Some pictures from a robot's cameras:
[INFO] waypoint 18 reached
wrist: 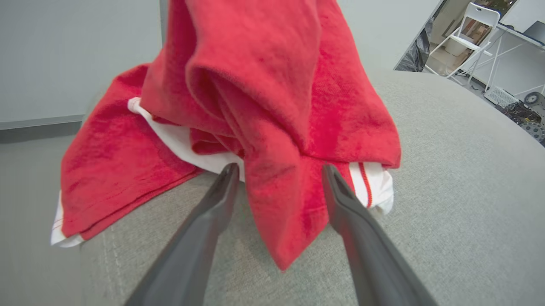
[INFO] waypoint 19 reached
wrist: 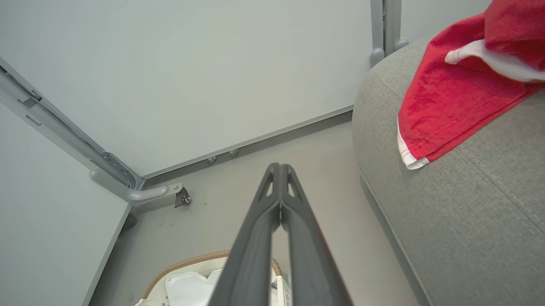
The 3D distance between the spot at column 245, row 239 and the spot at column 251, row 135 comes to 702 mm.
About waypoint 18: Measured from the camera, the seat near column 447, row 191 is 238 mm away.
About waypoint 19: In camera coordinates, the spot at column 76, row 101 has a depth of 617 mm.
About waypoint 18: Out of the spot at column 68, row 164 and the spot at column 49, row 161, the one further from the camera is the spot at column 49, row 161.
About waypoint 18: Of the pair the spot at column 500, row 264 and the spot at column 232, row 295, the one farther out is the spot at column 500, row 264.
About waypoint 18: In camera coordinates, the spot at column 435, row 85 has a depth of 582 mm.
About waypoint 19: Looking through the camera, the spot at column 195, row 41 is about 540 mm away.
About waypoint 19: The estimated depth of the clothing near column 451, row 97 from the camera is 219 mm.
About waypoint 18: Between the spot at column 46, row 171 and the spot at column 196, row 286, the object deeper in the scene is the spot at column 46, row 171.
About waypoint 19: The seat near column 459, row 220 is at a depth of 191 mm.
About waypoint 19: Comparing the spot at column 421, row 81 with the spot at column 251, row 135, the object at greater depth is the spot at column 251, row 135.
